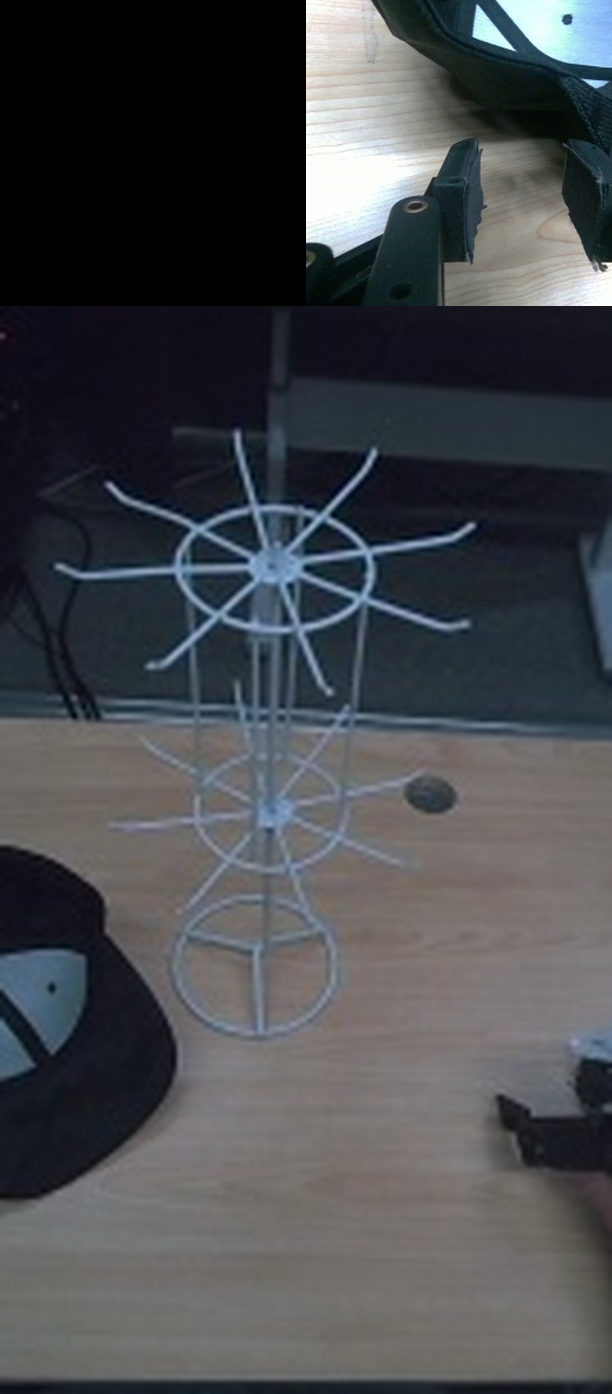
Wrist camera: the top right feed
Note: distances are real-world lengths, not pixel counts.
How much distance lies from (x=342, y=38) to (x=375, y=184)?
4.70 inches

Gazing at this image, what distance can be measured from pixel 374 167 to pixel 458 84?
7.9 cm

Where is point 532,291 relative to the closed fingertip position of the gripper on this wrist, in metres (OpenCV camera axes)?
(0.008, 0.057, 0.012)

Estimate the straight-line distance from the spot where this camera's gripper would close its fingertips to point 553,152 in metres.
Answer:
0.06

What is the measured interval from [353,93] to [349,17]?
0.262ft

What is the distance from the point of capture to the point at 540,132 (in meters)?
0.17

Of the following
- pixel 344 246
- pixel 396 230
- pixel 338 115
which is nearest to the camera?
pixel 396 230

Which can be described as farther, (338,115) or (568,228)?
(338,115)

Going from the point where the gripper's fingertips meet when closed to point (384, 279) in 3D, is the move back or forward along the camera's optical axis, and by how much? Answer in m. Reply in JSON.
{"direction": "back", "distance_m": 0.056}

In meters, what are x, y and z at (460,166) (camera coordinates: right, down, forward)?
(0.001, 0.004, 0.084)

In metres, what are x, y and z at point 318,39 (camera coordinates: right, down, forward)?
(-0.096, -0.078, 0.203)

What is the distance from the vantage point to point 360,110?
0.17 m

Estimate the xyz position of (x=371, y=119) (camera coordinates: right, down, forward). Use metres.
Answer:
(-0.050, -0.020, 0.169)

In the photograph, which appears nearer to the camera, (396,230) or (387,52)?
(396,230)

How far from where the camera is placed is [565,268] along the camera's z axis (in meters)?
0.13

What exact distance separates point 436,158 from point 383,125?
0.04m

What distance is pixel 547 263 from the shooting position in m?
0.13

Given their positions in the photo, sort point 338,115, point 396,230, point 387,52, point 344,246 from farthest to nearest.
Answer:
point 387,52, point 338,115, point 344,246, point 396,230

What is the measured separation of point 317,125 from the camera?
0.540 ft

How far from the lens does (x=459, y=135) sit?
0.547 feet

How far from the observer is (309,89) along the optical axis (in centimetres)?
17.8

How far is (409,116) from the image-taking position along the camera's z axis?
0.564 feet

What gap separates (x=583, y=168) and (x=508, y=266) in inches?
2.64

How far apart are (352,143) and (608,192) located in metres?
0.13

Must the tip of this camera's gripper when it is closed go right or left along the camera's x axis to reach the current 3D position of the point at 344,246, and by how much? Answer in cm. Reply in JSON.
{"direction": "left", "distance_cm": 7.6}

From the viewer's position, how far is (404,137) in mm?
164

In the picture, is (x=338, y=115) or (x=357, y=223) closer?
(x=357, y=223)
